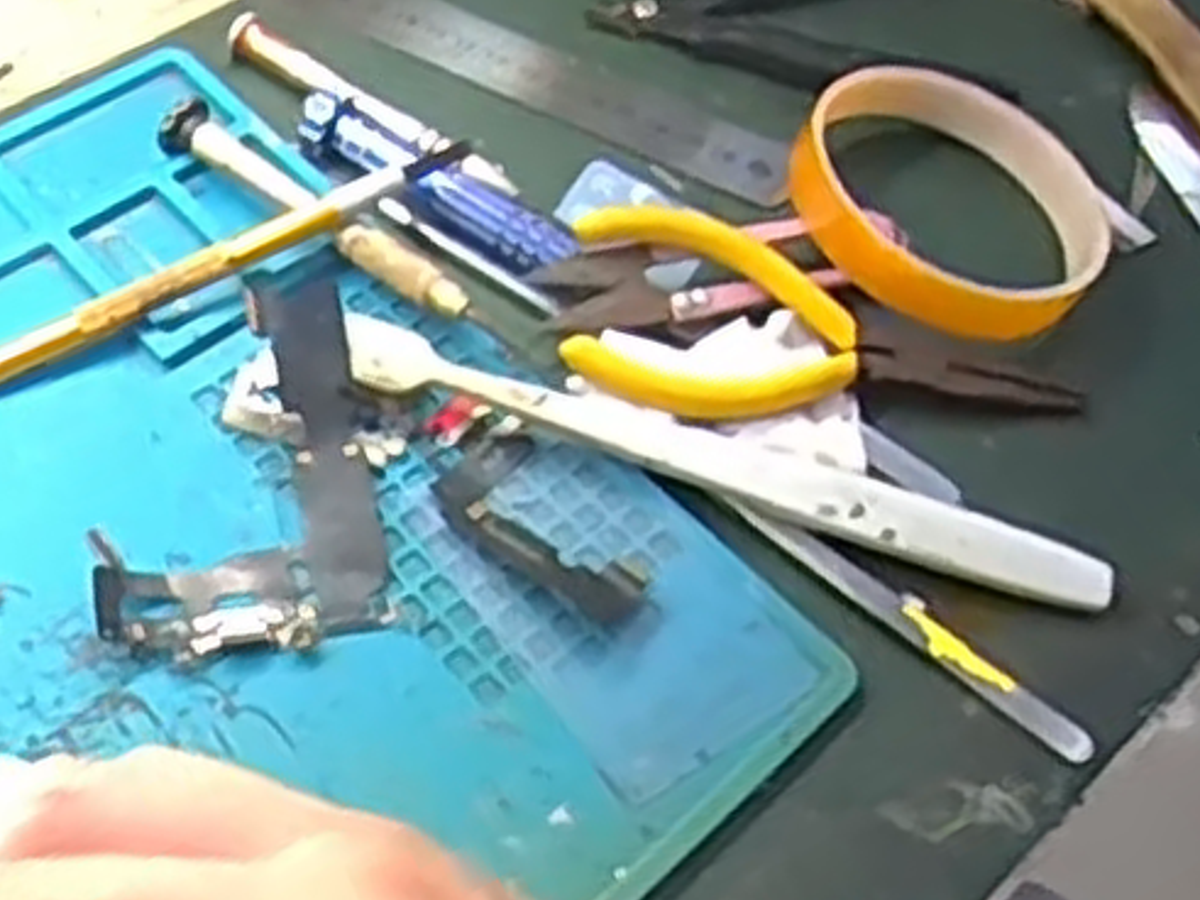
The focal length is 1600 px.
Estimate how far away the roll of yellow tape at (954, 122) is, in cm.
42.5
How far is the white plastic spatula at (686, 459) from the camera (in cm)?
36.7
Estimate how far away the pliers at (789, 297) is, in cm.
39.1
